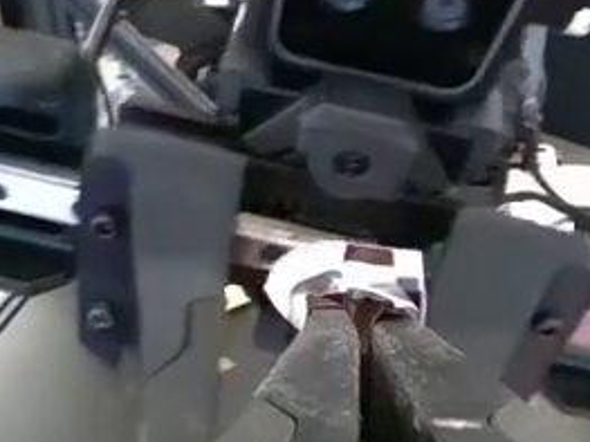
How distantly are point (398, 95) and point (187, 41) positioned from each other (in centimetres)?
198.3

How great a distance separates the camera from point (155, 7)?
2.045 m

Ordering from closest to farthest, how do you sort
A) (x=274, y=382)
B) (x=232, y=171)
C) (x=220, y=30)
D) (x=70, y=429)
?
(x=274, y=382) → (x=232, y=171) → (x=70, y=429) → (x=220, y=30)

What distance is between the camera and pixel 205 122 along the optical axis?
0.442ft

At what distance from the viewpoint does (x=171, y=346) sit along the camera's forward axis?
13.1cm

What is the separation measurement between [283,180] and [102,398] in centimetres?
39.3

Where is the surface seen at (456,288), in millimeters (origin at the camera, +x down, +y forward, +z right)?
(12, 132, 29)

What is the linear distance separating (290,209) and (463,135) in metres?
0.036

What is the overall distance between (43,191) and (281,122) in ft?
0.171

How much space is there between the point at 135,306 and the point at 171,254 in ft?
0.042

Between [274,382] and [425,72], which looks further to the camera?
[425,72]

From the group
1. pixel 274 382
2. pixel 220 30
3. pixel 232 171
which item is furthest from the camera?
pixel 220 30

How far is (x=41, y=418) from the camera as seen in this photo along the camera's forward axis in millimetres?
472

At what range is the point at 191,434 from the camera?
128 millimetres

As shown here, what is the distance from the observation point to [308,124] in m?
0.131

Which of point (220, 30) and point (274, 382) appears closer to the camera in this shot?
point (274, 382)

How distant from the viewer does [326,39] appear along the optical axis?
13.3cm

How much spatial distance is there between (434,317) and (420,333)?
0.136ft

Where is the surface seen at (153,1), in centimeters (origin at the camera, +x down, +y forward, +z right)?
(-61.9, 205.0, -39.8)

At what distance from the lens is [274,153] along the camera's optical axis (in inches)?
5.37

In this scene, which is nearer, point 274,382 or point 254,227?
point 274,382

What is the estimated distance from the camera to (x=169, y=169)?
128 millimetres

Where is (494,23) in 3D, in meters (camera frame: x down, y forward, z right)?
(-0.035, 0.129, 0.035)
